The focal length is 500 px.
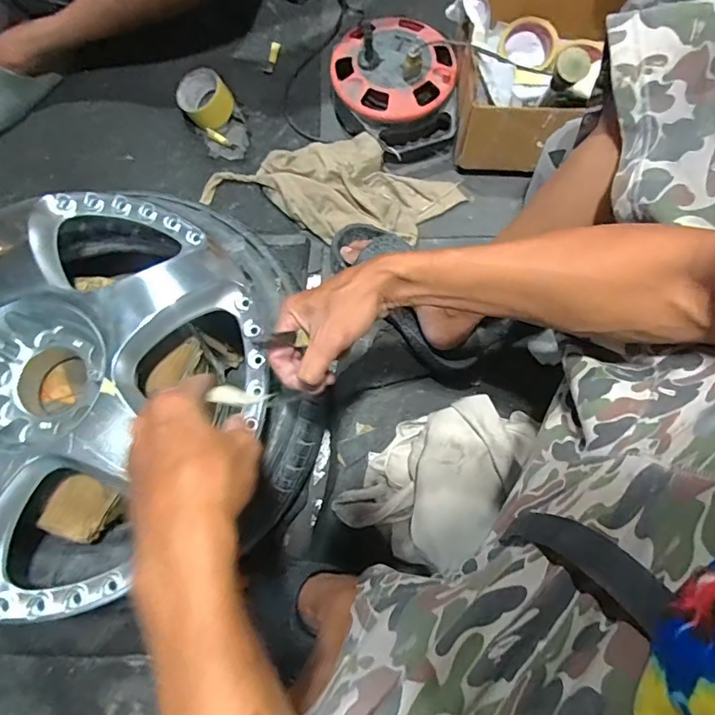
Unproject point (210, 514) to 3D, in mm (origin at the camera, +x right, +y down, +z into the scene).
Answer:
(-72, 77, 243)

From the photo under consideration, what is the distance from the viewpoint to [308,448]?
0.592m

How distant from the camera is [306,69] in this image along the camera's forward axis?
3.008 feet

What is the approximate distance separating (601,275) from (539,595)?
0.216m

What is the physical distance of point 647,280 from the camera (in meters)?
0.340

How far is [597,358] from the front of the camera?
437 mm

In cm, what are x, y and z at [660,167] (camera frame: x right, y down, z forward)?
(24.6, -15.5, 40.3)

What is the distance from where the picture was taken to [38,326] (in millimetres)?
526

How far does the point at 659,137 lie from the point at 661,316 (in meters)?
0.162

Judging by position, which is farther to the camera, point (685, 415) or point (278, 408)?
point (278, 408)

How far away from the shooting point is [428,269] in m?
0.398

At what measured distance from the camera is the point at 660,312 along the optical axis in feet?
1.141

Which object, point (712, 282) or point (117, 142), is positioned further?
point (117, 142)

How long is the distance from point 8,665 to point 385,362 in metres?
0.646

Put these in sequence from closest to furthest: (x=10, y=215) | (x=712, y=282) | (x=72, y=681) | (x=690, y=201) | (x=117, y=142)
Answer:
(x=712, y=282)
(x=690, y=201)
(x=10, y=215)
(x=72, y=681)
(x=117, y=142)

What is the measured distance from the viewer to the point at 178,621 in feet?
0.694

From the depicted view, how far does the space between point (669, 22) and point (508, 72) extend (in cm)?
34.9

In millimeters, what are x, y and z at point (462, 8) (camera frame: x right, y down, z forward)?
(152, -504, 717)

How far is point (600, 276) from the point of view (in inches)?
13.77

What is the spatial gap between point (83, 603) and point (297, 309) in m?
0.333

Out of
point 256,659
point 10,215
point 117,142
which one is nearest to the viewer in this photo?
point 256,659

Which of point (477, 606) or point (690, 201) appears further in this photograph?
point (690, 201)

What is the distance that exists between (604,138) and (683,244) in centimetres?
18.3
